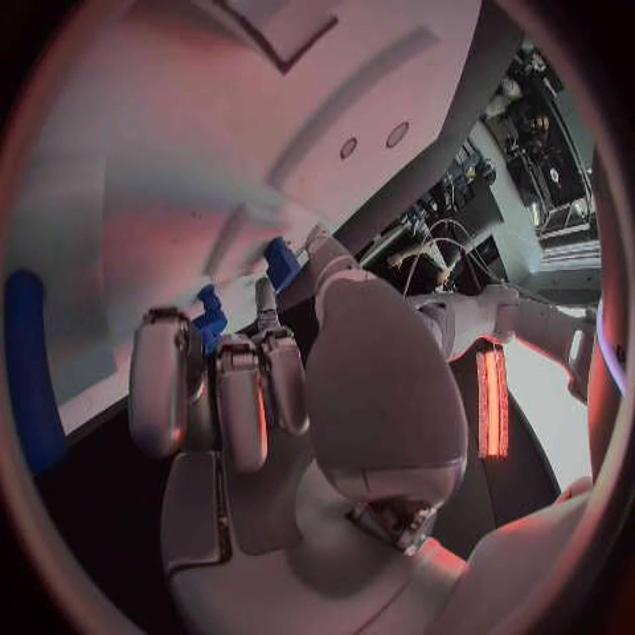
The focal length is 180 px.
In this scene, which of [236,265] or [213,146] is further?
[236,265]

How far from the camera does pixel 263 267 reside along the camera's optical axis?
0.153 meters

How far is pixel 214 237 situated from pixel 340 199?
0.108 metres

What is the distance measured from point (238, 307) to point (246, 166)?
0.171 meters

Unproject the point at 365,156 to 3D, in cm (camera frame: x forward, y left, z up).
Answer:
(10.4, -3.8, 9.0)

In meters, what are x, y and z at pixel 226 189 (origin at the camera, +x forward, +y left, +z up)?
(0.068, 0.038, 0.046)

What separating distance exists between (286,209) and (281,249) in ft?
0.074

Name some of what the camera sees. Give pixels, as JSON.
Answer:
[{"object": "board", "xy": [159, 173]}]

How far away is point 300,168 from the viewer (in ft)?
0.263

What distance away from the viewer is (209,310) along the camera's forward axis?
0.124m

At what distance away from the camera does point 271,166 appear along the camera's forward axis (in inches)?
2.88

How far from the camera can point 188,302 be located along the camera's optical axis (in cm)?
11.8

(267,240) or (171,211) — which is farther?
(267,240)

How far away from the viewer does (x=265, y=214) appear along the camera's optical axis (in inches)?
3.87

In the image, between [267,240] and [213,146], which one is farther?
[267,240]

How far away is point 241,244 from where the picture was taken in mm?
100

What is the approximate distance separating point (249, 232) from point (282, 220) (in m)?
0.027

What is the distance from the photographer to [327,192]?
0.391ft
